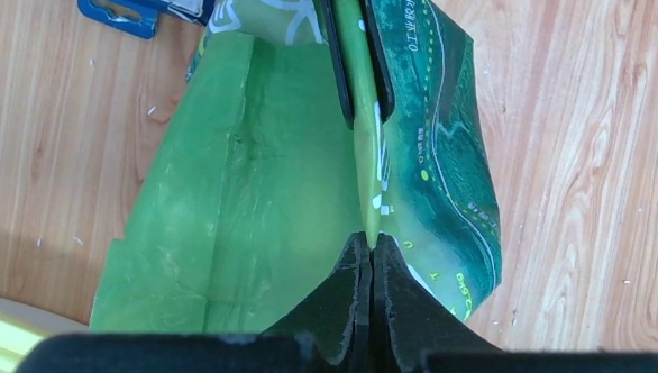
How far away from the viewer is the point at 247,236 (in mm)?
164

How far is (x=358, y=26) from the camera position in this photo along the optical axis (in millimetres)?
125

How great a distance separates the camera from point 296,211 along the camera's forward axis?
0.163m

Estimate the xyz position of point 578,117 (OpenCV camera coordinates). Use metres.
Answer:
(0.169, -0.047, 0.314)

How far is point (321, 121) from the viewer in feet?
0.544

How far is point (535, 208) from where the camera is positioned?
0.318m

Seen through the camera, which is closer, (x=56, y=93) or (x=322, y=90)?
(x=322, y=90)

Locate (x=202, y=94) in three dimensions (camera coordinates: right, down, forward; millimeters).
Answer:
(-43, -31, 170)

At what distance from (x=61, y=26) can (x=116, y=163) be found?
3.76 inches

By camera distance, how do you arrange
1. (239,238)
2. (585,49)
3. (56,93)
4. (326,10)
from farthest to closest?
1. (56,93)
2. (585,49)
3. (239,238)
4. (326,10)

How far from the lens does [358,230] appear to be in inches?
6.07

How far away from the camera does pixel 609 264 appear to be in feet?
1.036

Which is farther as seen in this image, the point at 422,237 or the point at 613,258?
the point at 613,258

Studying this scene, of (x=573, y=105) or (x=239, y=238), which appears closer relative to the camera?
(x=239, y=238)

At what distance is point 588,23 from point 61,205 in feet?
1.223

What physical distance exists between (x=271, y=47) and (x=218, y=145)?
4.0 cm

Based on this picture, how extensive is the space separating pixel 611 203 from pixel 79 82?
14.37 inches

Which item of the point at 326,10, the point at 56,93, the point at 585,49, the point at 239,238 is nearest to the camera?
the point at 326,10

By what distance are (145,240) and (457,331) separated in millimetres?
117

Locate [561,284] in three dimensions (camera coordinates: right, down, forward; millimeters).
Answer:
(160, 68, 318)

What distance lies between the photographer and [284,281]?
159 millimetres

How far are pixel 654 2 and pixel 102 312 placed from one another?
0.366 m

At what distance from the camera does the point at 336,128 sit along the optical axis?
0.163 meters
